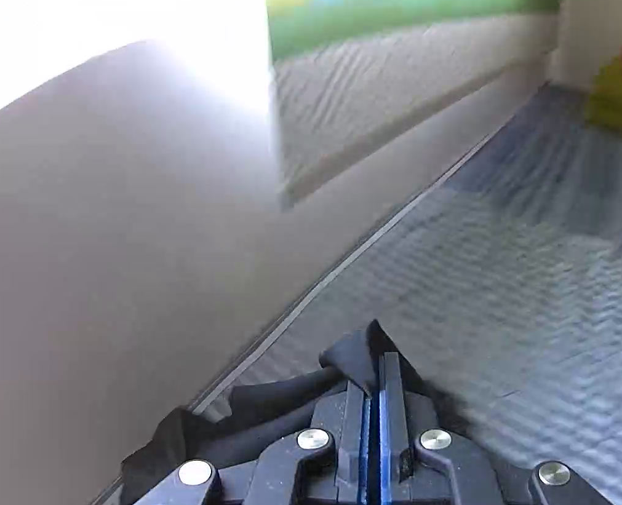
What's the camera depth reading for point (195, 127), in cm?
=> 35.4cm
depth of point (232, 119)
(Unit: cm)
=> 37.9cm
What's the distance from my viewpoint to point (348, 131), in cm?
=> 46.6cm
